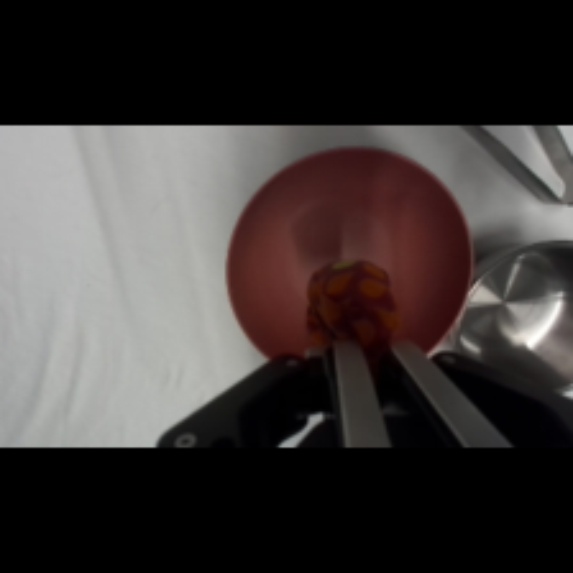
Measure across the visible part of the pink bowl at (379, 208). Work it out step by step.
Real size: about 17.4 cm
Edges: (227, 255), (470, 247)
Size in the image = sqrt((470 - 227)^2 + (255 - 247)^2) = 243 px
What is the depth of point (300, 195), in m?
0.248
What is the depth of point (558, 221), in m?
0.259
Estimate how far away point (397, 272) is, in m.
0.273
